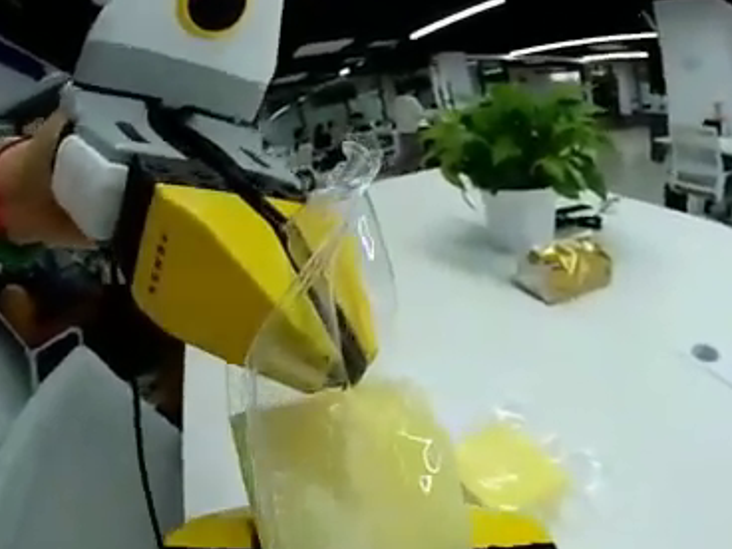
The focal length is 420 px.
distance camera the grey chair @ column 58, row 530
=> About 0.234 metres.
How much farther from the camera is the point at column 460, row 116 than the point at column 8, row 197?
=> Approximately 0.605 metres.
So how far away from us is the point at column 112, row 456 in this picture?
=> Somewhere near 0.343 metres.
need distance the point at column 357, row 76 to the point at column 209, row 32
=> Estimated: 5.775 metres.
Range to the yellow silicone block @ column 365, row 542?
=> Maybe 0.064 metres.
How far back from the lens is the point at column 54, row 353?
=> The camera is 1.499 metres from the point at column 54, row 353.
